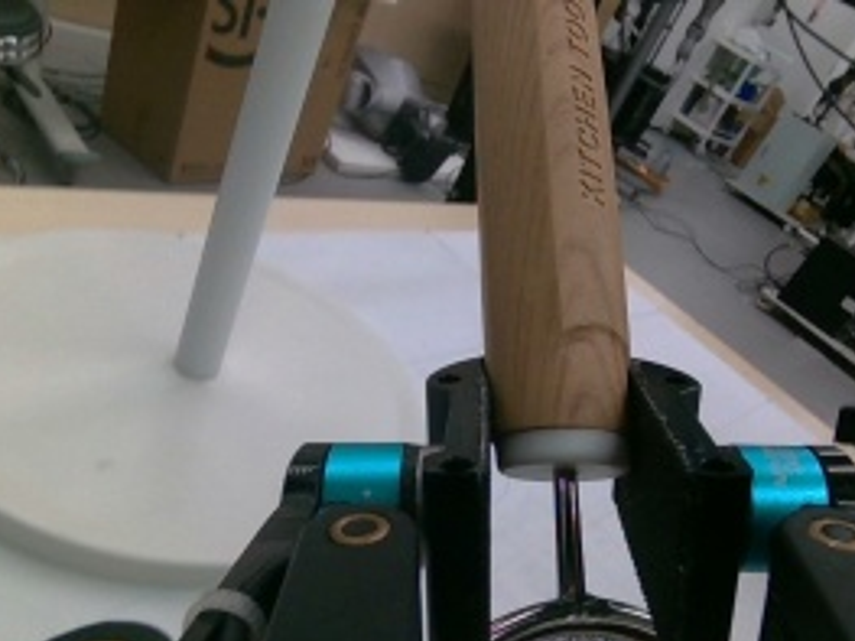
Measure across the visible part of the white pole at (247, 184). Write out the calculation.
Real span ≈ 1.8 cm
Edge pixels: (223, 177), (273, 192)
Apparent span = √((273 - 223)² + (192 - 177)²) = 52 px
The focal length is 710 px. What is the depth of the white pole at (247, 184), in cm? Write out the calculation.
Depth = focal length · real span / apparent span = 710 · 1.8 / 52 = 24.6 cm
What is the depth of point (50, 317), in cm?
28.4
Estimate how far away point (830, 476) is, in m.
0.08
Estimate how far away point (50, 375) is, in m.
0.26
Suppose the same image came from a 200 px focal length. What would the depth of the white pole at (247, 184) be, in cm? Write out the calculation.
Depth = focal length · real span / apparent span = 200 · 1.8 / 52 = 6.9 cm
